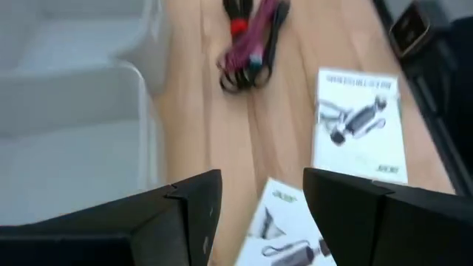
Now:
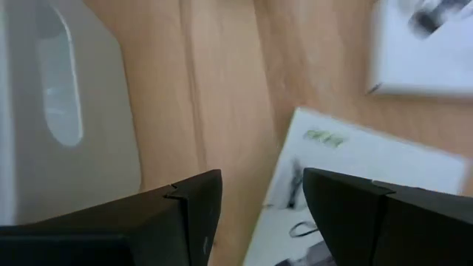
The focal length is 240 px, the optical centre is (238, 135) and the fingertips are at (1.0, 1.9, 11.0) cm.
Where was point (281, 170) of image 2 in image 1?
[258, 214]
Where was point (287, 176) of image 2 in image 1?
[261, 218]
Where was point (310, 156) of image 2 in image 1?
[276, 207]
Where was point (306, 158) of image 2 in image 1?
[273, 208]
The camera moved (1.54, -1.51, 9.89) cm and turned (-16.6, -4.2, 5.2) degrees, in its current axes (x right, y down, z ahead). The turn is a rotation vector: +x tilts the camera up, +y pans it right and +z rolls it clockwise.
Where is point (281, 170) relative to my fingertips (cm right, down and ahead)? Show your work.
In image 1: (258, 214)
Lens distortion: small
Corrected for the turn = (258, 214) rotated by (16.6, 4.2, -5.2) degrees = (278, 139)
Parallax in y = 139 - 170 = -31 px
Pixels from centre = 139 - 135 = 4 px
Depth = (focal length · move down - pixels from centre · move ahead) / parallax = (240 · (-1.51) - 4 · 9.89) / (-31) = (-362.4 - 39.56) / (-31) = -401.96 / (-31) = 13.0 cm
Right of the camera = (x - centre x) · depth / focal length = (281 - 238) · 13.0 / 240 = 2.3 cm
Down from the camera = (y - centre y) · depth / focal length = (170 - 135) · 13.0 / 240 = 1.9 cm
From the fingertips = (right, down, depth) - fingertips = (2.3, 1.9, 13.0) - (1.0, 1.9, 11.0) = (1.3, 0.0, 2.0) cm
Would the fingertips close on that exact spot? no
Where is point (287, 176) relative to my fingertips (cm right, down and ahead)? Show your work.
In image 1: (261, 218)
Lens distortion: small
Corrected for the turn = (261, 218) rotated by (16.6, 4.2, -5.2) degrees = (281, 143)
Parallax in y = 143 - 176 = -33 px
Pixels from centre = 143 - 135 = 8 px
Depth = (focal length · move down - pixels from centre · move ahead) / parallax = (240 · (-1.51) - 8 · 9.89) / (-33) = (-362.4 - 79.12) / (-33) = -441.52 / (-33) = 13.4 cm
Right of the camera = (x - centre x) · depth / focal length = (287 - 238) · 13.4 / 240 = 2.7 cm
Down from the camera = (y - centre y) · depth / focal length = (176 - 135) · 13.4 / 240 = 2.3 cm
From the fingertips = (right, down, depth) - fingertips = (2.7, 2.3, 13.4) - (1.0, 1.9, 11.0) = (1.7, 0.4, 2.4) cm
Would the fingertips close on that exact spot? no
